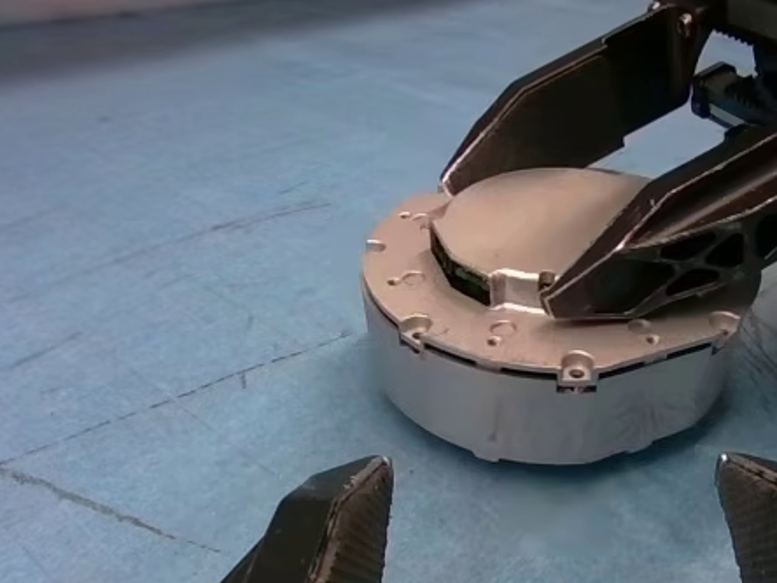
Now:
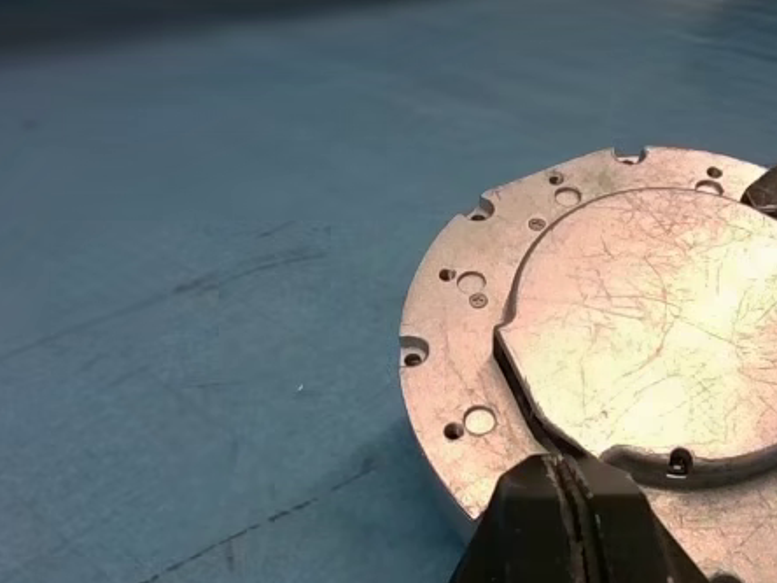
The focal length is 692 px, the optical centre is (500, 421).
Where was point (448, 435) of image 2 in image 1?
[390, 283]
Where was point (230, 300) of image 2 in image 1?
[253, 233]
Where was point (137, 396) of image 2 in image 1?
[184, 292]
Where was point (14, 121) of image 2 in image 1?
[92, 116]
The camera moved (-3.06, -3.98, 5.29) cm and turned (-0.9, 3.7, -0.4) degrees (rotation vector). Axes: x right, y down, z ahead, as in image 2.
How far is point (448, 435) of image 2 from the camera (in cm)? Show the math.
Same point in image 1: (390, 283)
Lens distortion: small
With the camera's turn undone = (390, 283) rotated by (0.9, -3.7, 0.4) degrees = (344, 269)
Disparity in y = 269 - 435 = -166 px
Pixels from centre = 269 - 421 = -152 px
Depth = (focal length · move down - pixels from centre · move ahead) / disparity = (692 · (-3.98) - (-152) · 5.29) / (-166) = (-2754.16 - (-804.08)) / (-166) = -1950.08 / (-166) = 11.7 cm
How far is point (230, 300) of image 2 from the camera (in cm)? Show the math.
Same point in image 1: (253, 233)
Lens distortion: small
With the camera's turn undone = (253, 233) rotated by (0.9, -3.7, 0.4) degrees = (202, 214)
Disparity in y = 214 - 300 = -86 px
Pixels from centre = 214 - 421 = -207 px
Depth = (focal length · move down - pixels from centre · move ahead) / disparity = (692 · (-3.98) - (-207) · 5.29) / (-86) = (-2754.16 - (-1095.03)) / (-86) = -1659.13 / (-86) = 19.3 cm
